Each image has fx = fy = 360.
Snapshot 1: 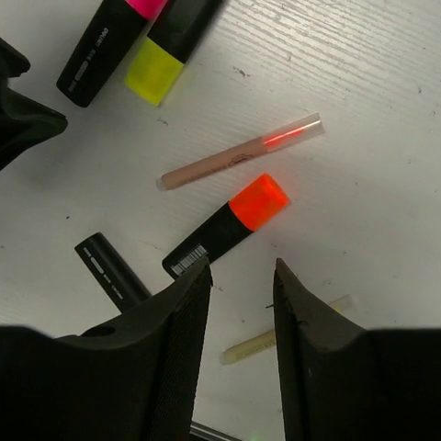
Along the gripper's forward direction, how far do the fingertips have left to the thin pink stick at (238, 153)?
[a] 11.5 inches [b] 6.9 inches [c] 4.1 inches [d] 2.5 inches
c
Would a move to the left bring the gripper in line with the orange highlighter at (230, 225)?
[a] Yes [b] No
a
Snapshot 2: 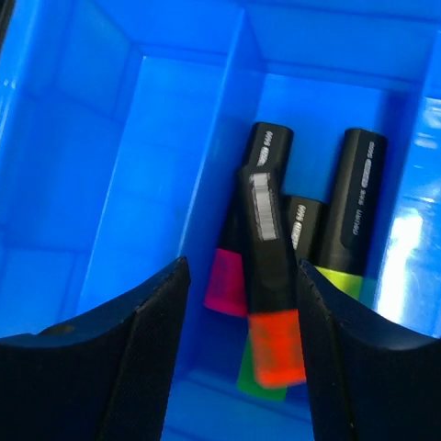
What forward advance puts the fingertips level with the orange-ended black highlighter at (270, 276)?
0.4 inches
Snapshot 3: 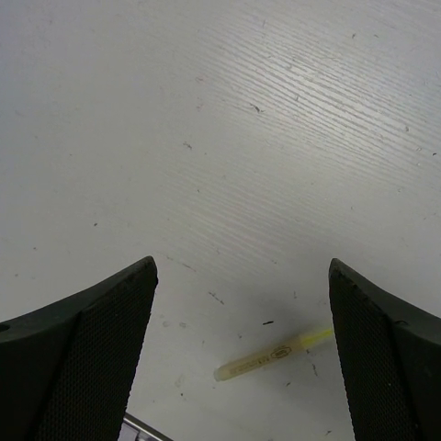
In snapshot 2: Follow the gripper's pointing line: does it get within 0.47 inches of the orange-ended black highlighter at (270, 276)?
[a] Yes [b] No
b
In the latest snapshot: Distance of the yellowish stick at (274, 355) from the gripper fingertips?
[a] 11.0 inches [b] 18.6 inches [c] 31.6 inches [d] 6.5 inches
d
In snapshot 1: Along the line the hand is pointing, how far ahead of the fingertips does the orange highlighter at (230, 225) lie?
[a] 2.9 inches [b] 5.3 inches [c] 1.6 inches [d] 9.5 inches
a
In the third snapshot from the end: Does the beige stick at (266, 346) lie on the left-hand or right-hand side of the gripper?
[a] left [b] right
b
